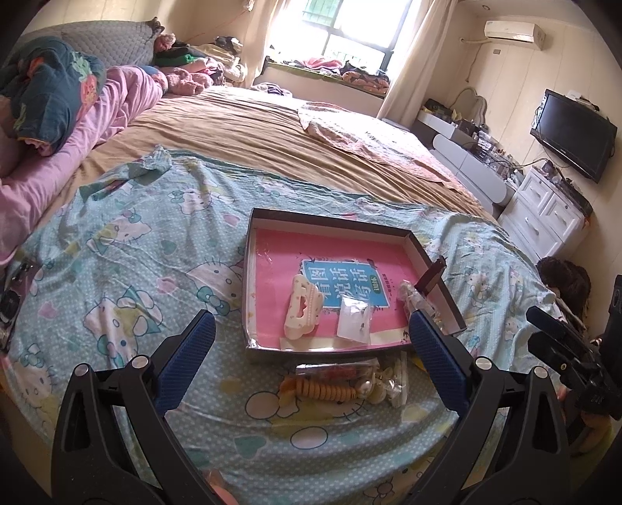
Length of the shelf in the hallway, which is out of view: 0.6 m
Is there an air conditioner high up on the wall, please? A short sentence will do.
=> Yes, there is an air conditioner high on the wall.
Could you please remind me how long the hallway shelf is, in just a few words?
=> It is 0.6 m long.
Let me know the depth of the blue cartoon sheet at pixel (x=128, y=241).
=> Estimated at 0.282m.
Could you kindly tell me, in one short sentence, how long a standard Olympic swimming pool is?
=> A standard Olympic swimming pool is 50 metres long.
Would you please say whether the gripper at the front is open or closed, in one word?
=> Open
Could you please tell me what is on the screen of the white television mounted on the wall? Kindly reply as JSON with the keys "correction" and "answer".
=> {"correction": "The television on the wall is black, not white.", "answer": "Its screen is dark, with no picture showing."}
